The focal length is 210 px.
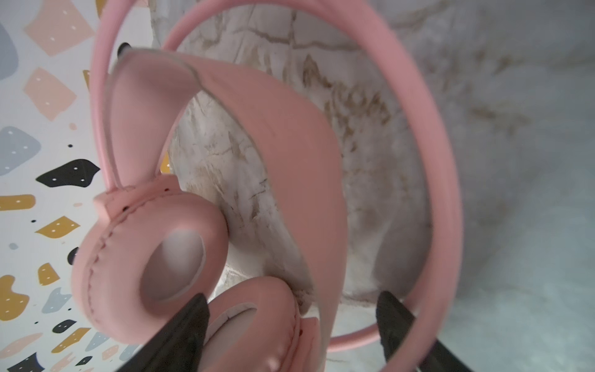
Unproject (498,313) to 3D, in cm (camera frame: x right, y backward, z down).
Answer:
(7.6, -7.7, 4.4)

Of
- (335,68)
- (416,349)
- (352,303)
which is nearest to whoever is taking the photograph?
(416,349)

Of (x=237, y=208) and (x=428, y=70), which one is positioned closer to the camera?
(x=428, y=70)

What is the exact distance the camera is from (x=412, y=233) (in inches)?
3.48

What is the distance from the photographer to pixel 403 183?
8.5cm

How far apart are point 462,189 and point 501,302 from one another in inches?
1.62

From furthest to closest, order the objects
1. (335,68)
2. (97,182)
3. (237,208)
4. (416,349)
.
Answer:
(97,182) → (237,208) → (335,68) → (416,349)

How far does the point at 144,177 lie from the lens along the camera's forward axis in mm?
136

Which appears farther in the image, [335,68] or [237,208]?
[237,208]

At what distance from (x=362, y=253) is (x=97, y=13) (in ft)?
0.855

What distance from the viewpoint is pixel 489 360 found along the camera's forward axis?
0.083 m

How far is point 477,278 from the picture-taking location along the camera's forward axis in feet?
0.255

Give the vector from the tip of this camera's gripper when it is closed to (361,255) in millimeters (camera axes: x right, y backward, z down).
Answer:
(37, -15, -15)

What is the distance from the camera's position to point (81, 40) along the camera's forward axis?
17.0 centimetres

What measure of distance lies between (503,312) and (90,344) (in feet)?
1.743

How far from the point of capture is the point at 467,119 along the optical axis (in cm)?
6.6

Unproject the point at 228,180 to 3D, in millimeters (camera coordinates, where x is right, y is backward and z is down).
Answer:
(-53, -172, -3)

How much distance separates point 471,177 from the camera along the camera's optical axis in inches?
2.76

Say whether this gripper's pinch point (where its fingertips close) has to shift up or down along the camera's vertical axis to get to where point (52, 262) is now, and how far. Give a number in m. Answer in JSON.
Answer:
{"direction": "down", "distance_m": 0.035}

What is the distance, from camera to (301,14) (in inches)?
3.60

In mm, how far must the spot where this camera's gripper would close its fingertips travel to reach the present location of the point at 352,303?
49

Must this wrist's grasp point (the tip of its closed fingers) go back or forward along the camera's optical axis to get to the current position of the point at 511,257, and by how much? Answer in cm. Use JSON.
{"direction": "back", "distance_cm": 2.5}

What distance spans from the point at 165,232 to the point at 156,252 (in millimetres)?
14

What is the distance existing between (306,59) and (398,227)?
0.082 metres

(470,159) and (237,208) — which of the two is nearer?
(470,159)

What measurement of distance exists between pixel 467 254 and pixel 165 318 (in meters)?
0.173

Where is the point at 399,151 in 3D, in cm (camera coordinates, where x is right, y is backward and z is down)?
(4.2, -8.2, -1.2)
